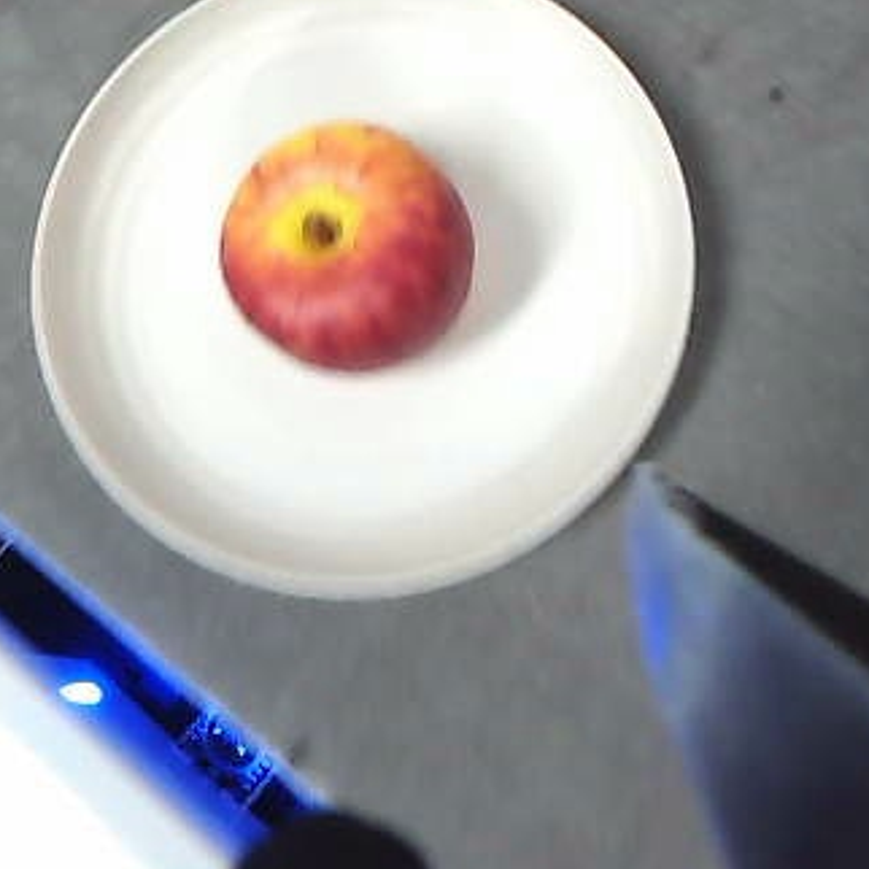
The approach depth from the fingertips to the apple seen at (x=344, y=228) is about 19 centimeters.
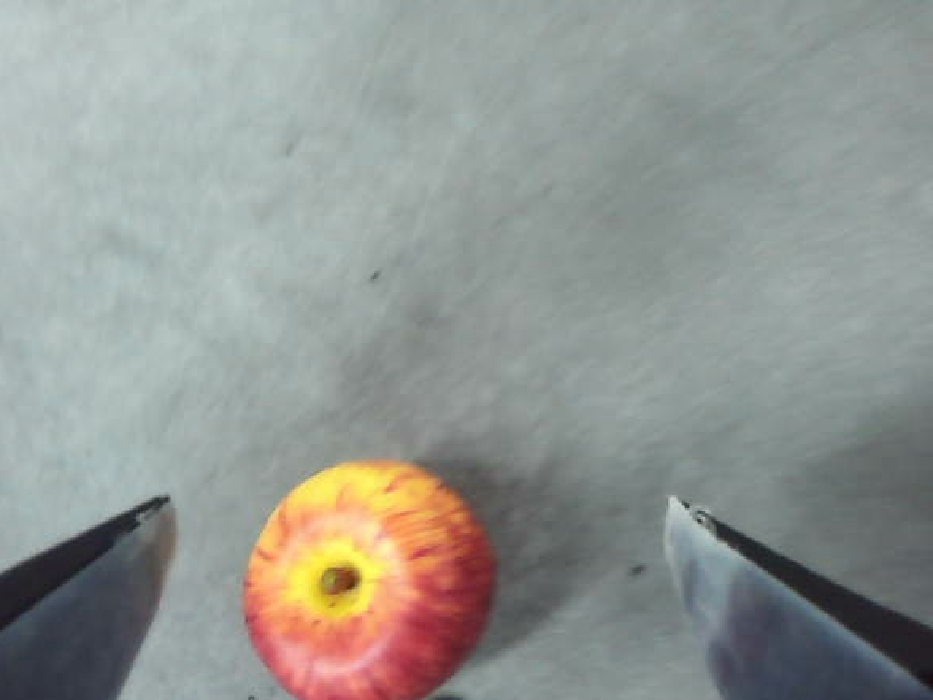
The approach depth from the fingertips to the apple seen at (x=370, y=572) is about 4 centimeters.
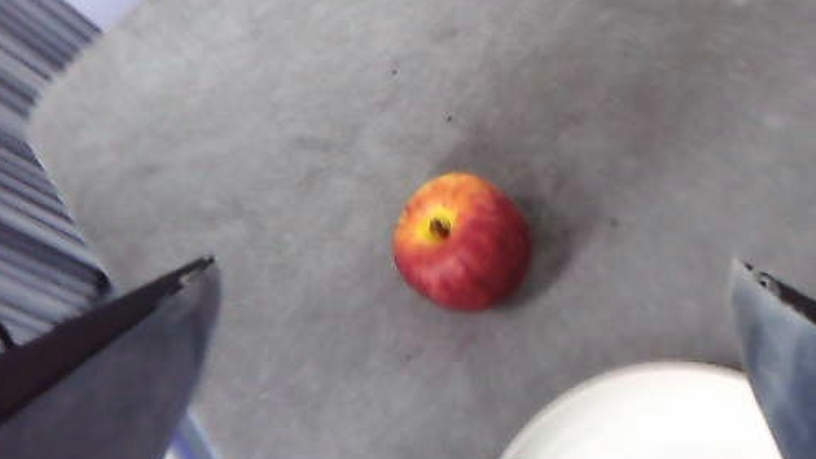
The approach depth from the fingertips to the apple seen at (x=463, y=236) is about 22 centimeters.
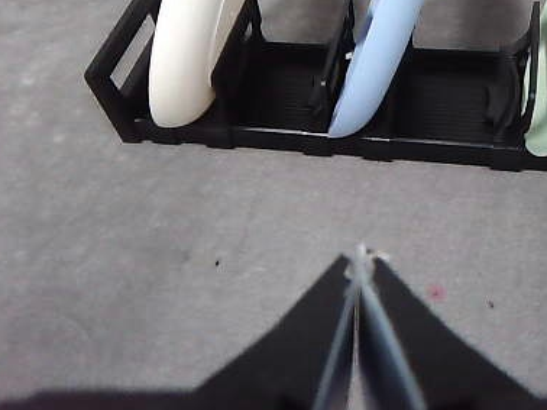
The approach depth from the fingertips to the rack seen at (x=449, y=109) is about 39 centimeters.
